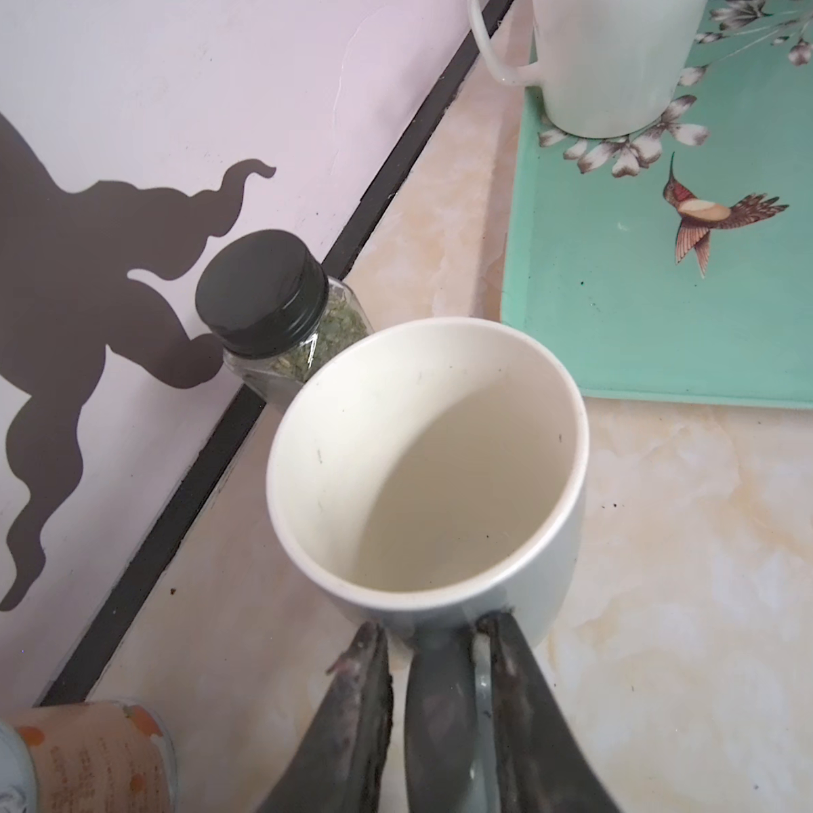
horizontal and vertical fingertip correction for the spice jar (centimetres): 4.6 left; 4.2 up
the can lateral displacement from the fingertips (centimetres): 12.1 left
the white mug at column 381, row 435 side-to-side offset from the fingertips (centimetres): 1.5 left
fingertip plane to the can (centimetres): 2.7
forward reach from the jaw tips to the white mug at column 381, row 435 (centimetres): 6.3
